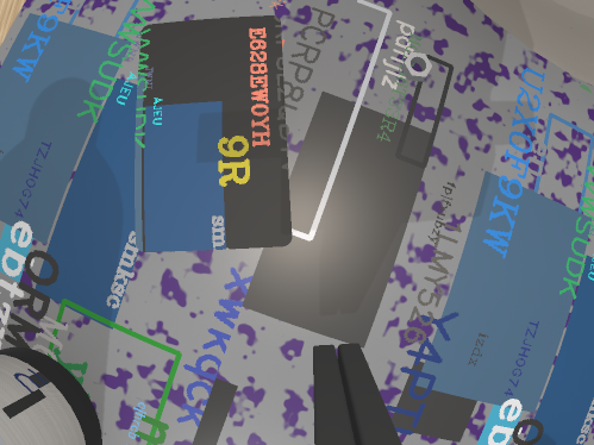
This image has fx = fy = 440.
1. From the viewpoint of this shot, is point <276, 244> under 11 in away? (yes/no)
yes
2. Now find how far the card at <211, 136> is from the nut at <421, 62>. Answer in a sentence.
The vector from the nut at <421, 62> to the card at <211, 136> has a length of 3.2 in.
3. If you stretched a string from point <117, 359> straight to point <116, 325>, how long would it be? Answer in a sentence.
Going straight from point <117, 359> to point <116, 325> covers 0.5 in.
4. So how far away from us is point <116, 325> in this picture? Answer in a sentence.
The camera's distance to point <116, 325> comes out to 5.6 in.
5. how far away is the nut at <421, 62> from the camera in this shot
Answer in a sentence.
The nut at <421, 62> appears at a camera distance of 6.0 in.
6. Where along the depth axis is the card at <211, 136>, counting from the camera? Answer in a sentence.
Measured from the camera, the card at <211, 136> is 5.8 in away.
